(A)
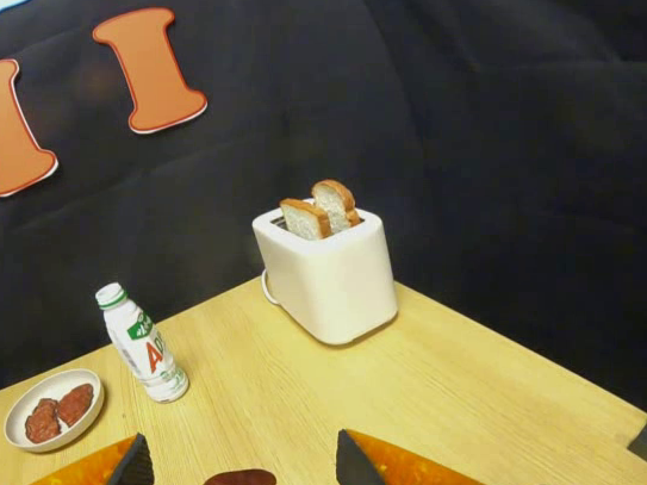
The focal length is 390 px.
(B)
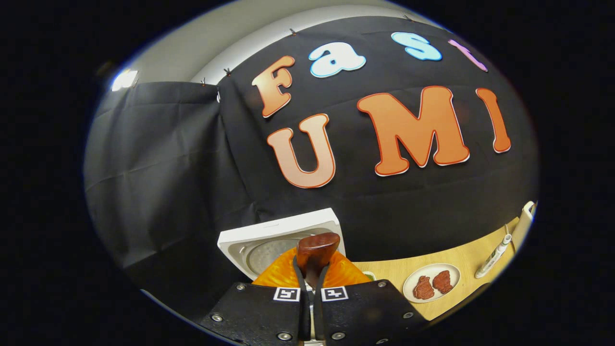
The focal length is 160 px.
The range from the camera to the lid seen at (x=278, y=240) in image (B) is 237 millimetres.
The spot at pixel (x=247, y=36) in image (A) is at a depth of 695 millimetres.
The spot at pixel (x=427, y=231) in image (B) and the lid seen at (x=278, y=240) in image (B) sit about 600 millimetres from each other.
